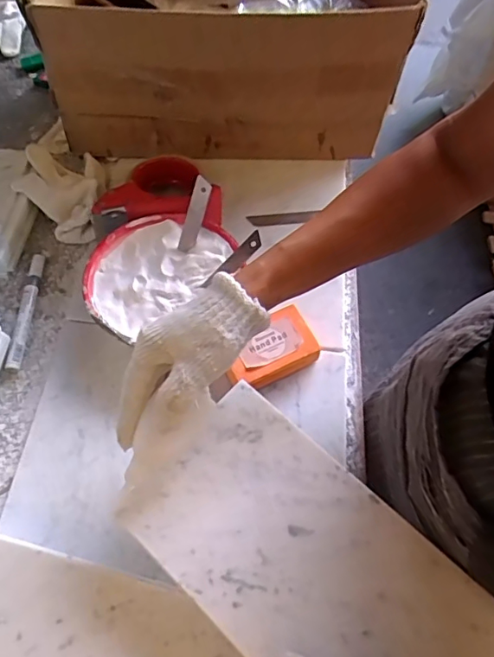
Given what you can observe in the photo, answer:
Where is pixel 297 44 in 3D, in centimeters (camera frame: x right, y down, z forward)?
(5.1, -29.3, 51.5)

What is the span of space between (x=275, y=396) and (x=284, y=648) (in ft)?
0.721

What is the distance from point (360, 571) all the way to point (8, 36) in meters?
0.884

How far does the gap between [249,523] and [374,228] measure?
0.242 meters

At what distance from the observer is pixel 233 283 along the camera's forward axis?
0.371 meters

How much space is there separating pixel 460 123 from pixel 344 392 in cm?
27.6

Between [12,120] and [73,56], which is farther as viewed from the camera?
[12,120]

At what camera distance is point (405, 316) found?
4.785ft

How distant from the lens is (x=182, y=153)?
0.663 metres

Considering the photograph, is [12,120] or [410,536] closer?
[410,536]

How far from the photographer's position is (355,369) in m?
0.558

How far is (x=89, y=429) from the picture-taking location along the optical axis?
1.646 ft

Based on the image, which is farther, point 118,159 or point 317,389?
point 118,159

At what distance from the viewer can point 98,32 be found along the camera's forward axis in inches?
19.93

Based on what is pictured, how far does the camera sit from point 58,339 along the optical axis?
555 mm

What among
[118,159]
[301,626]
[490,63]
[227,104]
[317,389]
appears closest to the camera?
[301,626]

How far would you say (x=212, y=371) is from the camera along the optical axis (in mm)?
367

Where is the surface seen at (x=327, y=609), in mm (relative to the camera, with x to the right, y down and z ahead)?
(56, 197, 378)

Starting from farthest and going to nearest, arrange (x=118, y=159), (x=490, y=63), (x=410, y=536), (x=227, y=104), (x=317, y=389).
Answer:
(x=490, y=63)
(x=118, y=159)
(x=227, y=104)
(x=317, y=389)
(x=410, y=536)

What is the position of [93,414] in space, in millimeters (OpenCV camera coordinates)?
(-154, 85, 511)

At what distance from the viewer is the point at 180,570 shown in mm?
371

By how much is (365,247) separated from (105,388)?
0.292m

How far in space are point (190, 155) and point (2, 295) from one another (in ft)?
0.972
